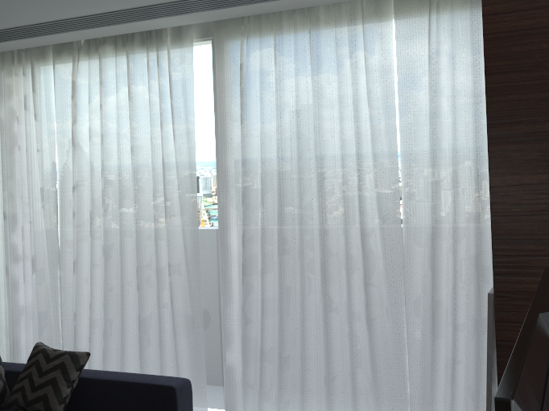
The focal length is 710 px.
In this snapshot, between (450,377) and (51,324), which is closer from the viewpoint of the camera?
(450,377)

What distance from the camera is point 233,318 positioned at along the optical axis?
14.3 ft

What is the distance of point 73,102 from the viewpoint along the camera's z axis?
15.6 ft

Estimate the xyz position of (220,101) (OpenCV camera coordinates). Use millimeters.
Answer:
(-326, -633, 4308)

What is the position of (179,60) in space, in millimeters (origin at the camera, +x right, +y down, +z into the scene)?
(-600, -919, 4469)

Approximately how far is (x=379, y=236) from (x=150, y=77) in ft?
5.90

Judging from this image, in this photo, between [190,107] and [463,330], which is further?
[190,107]

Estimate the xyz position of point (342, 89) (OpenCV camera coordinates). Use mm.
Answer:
(383, -654, 3991)

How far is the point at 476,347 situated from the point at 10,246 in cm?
323

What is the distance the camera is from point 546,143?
6.62 feet

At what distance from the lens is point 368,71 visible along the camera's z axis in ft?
12.8

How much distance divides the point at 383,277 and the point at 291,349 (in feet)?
2.33

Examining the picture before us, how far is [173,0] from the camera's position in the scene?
12.3ft

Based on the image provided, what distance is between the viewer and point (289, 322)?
4.18 meters

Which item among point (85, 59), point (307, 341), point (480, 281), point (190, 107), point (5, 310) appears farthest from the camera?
point (5, 310)

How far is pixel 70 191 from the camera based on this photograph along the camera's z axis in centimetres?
487

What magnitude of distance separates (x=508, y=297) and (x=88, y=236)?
3375mm

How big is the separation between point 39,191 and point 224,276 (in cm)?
158

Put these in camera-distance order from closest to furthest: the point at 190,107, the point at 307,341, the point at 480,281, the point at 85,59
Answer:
1. the point at 480,281
2. the point at 307,341
3. the point at 190,107
4. the point at 85,59

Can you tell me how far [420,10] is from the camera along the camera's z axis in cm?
382

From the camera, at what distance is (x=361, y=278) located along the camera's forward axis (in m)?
4.02

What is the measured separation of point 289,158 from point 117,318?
164 cm

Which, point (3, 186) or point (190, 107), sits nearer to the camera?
point (190, 107)
